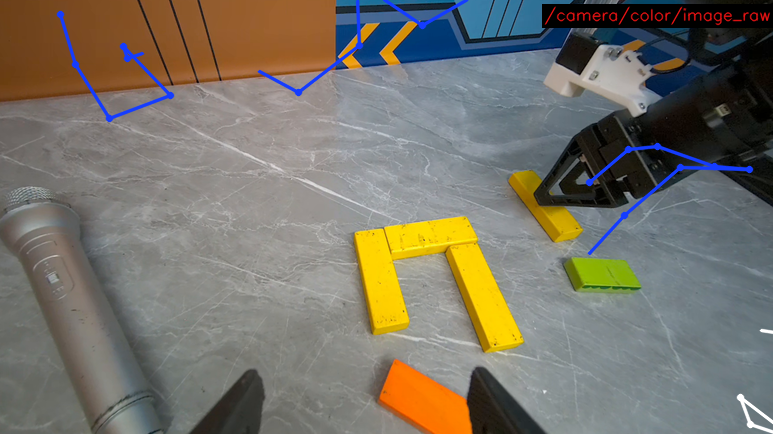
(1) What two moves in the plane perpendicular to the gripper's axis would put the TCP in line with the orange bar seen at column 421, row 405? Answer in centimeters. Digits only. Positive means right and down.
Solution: [4, 11]
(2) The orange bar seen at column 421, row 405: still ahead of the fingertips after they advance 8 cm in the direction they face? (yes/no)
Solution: no
